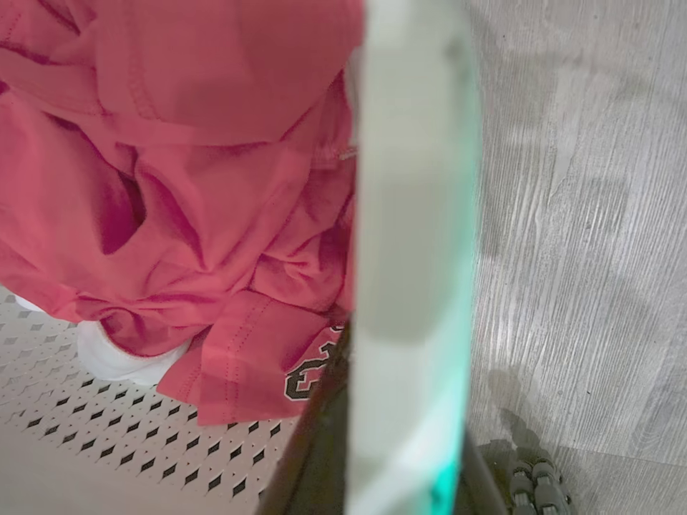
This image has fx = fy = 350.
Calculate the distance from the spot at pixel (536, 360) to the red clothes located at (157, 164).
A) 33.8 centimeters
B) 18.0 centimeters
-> A)
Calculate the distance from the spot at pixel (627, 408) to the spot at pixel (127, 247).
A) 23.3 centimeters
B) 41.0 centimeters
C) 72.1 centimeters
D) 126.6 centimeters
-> B)
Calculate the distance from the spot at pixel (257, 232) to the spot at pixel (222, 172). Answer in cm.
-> 2.9 centimeters
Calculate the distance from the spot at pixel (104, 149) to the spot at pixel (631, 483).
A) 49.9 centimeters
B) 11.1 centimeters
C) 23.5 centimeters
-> A)
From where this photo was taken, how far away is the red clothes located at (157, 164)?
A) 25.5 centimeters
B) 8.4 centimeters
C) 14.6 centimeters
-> C)
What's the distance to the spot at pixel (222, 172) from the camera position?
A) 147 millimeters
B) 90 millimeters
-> A)
